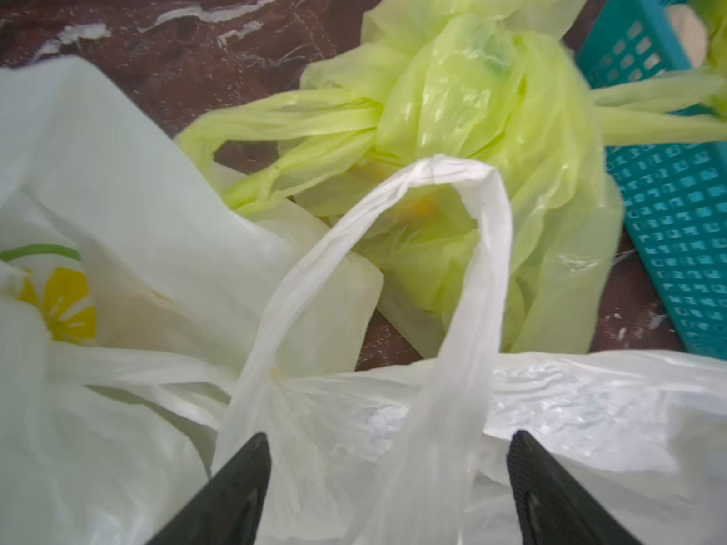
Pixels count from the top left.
the yellow-green bag located at (450, 84) distance (gripper tips) ... 12.0 centimetres
fingertips → the white bag located at (83, 197) ... 12.7 centimetres
